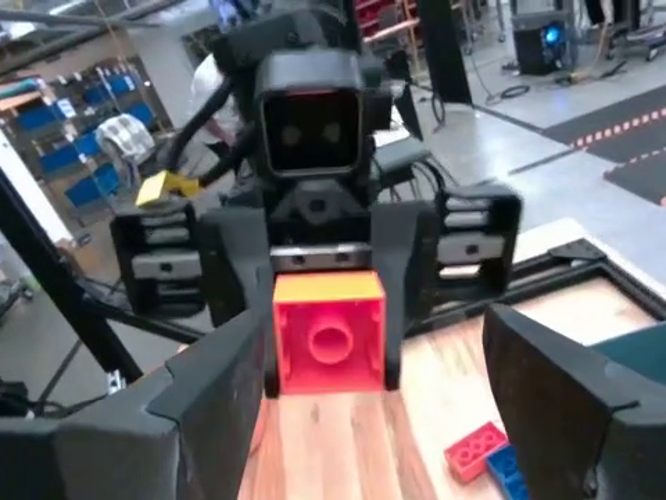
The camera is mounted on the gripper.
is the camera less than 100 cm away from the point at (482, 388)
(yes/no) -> yes
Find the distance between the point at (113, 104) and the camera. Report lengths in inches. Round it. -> approx. 192 in
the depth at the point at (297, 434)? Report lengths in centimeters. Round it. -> approx. 61 cm
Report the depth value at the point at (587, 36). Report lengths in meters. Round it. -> approx. 4.27 m
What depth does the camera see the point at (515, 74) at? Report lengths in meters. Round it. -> approx. 4.81 m
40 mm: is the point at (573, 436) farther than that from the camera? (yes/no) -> yes
